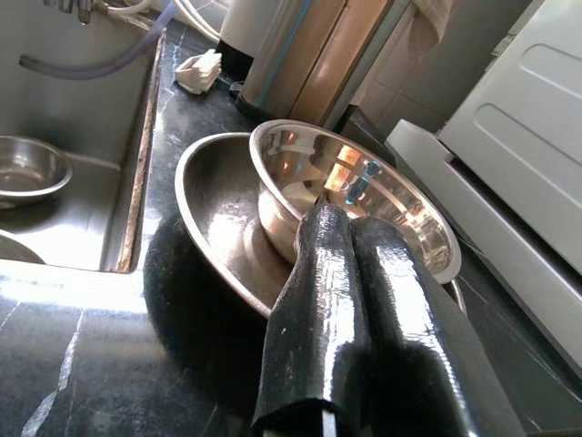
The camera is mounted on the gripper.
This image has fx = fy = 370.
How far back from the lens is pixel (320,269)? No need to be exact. About 63 millimeters.
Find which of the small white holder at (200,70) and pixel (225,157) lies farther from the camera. The small white holder at (200,70).
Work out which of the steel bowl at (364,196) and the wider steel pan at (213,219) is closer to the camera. The wider steel pan.
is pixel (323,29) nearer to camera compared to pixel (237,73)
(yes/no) Yes.
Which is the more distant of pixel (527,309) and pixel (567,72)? Pixel (567,72).
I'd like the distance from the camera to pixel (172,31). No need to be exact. About 467 millimeters.
